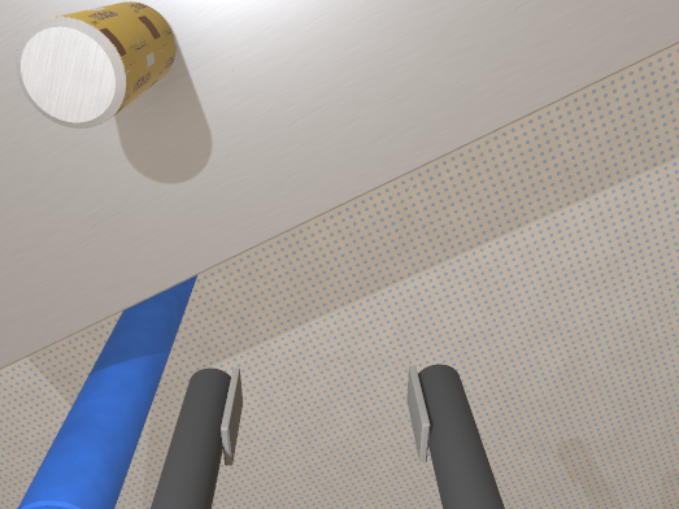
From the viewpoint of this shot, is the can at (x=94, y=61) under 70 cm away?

yep

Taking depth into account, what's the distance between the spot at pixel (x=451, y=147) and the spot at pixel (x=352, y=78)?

It's about 9.0 cm.

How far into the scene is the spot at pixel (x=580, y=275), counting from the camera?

Maybe 133.9 cm.

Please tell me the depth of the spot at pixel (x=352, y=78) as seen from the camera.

That's 43.2 cm.

